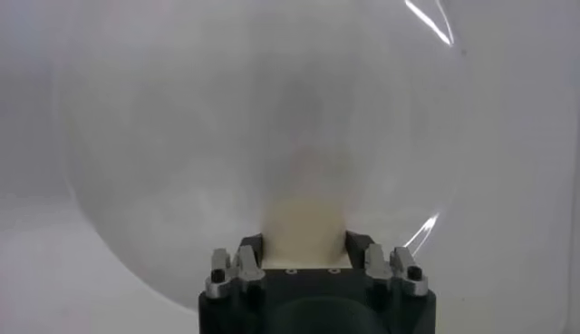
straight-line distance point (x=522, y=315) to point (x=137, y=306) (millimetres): 397
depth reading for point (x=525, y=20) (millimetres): 288
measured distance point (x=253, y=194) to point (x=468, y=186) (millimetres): 211
